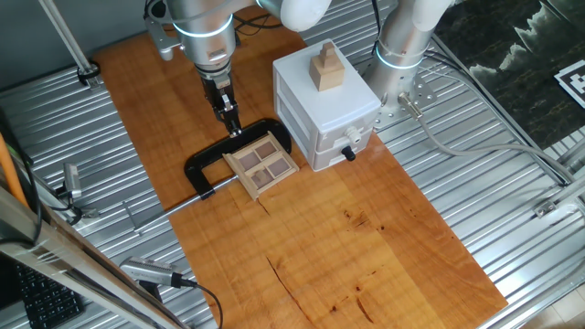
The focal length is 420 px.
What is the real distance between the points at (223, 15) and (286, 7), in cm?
11.6
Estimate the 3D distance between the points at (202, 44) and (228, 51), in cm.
5.9
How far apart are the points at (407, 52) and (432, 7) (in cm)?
14.4
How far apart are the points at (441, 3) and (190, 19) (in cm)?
56.3
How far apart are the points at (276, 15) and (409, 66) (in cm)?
54.2
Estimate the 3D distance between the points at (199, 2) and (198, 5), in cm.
0.5
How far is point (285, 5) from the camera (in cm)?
62.2
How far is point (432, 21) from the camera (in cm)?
96.1
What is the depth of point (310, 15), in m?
0.647
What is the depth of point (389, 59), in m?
1.074
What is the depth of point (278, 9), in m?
0.635
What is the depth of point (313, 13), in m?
0.651
